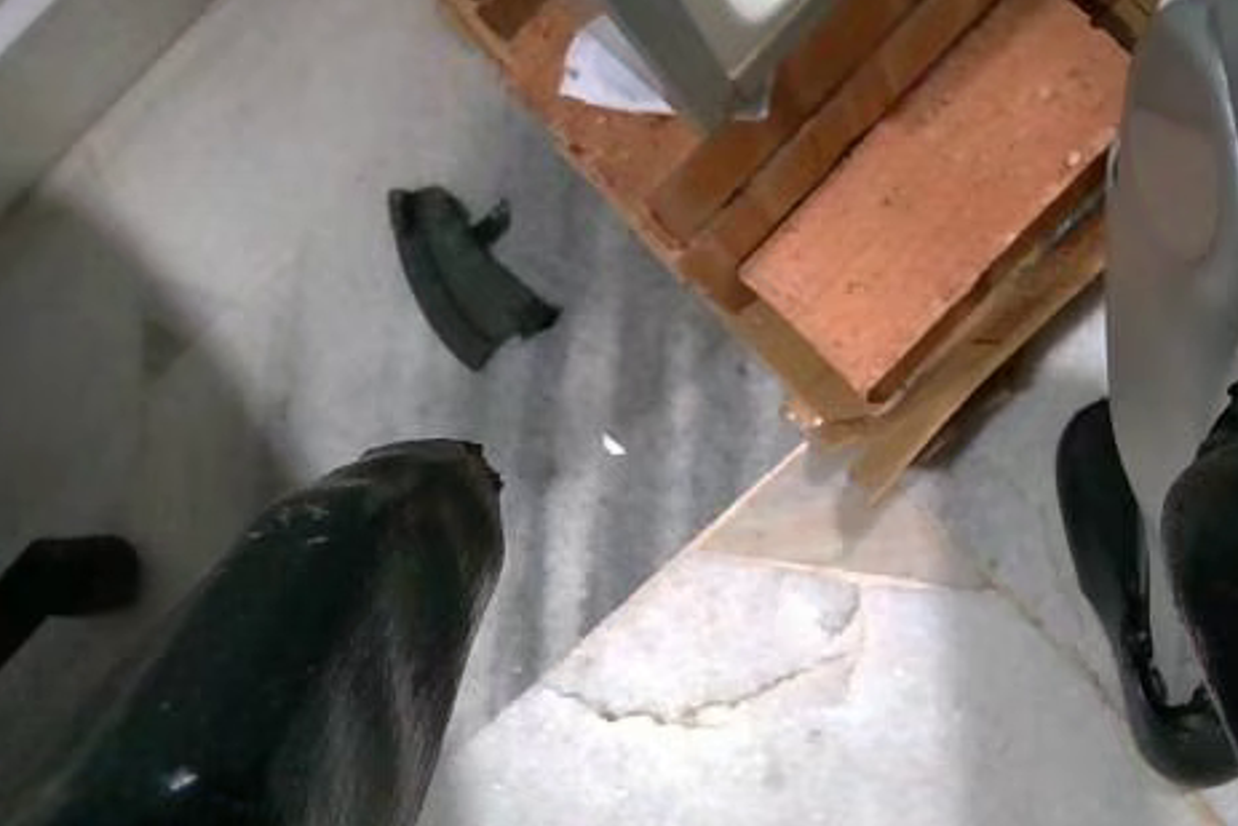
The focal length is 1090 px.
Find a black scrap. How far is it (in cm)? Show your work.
Location: (461, 268)
Edges: (429, 187), (506, 342)
Apparent span = sqrt((506 - 429)^2 + (342 - 187)^2) = 173 px
Actual span: about 11.4 cm
Distance from the camera = focal length * actual span / apparent span = 1090 * 11.4 / 173 = 71.8 cm
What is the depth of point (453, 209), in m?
0.68
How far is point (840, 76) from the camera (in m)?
0.47
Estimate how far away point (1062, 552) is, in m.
0.58
